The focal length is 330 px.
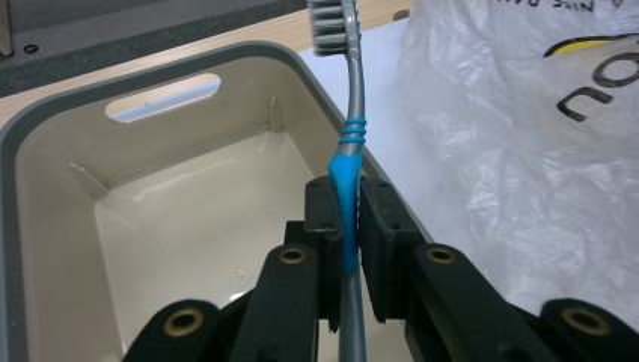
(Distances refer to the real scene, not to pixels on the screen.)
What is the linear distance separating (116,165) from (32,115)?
0.217 feet

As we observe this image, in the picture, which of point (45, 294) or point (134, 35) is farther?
point (134, 35)

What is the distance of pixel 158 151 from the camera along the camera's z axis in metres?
0.270

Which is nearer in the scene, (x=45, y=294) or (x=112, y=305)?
(x=45, y=294)

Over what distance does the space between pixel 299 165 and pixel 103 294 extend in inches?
6.78

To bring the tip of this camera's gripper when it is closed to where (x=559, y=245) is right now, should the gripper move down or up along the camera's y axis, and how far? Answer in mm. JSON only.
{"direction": "down", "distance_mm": 27}

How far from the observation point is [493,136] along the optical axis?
8.32 inches

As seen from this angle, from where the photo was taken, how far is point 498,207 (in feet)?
0.644

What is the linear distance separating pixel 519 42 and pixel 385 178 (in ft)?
0.741

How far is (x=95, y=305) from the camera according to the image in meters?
0.210

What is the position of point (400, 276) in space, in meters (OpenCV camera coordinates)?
(0.019, 0.022, 0.076)

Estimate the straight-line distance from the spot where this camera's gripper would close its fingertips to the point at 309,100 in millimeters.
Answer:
138

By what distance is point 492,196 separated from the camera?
20.0 centimetres

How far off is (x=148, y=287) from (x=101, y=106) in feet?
0.431

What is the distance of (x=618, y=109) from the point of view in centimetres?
20.6

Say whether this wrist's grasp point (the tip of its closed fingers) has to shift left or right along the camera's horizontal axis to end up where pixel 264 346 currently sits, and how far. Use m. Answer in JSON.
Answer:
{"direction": "left", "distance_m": 0.018}

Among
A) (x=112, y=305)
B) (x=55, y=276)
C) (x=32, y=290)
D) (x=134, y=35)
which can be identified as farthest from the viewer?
(x=134, y=35)

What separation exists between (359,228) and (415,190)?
201mm

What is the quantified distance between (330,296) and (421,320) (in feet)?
0.065

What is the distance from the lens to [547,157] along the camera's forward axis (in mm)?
196

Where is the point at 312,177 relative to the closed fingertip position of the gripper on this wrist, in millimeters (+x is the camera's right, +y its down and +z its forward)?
(-15, -11, 168)

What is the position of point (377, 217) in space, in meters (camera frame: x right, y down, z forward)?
(0.014, 0.009, 0.080)

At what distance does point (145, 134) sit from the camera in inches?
10.01

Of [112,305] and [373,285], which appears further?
[112,305]

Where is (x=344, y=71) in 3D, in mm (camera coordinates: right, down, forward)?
(27, -119, 354)

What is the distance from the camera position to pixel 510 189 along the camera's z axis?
19.7 cm

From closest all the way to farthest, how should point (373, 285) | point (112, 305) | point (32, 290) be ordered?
point (373, 285) < point (32, 290) < point (112, 305)
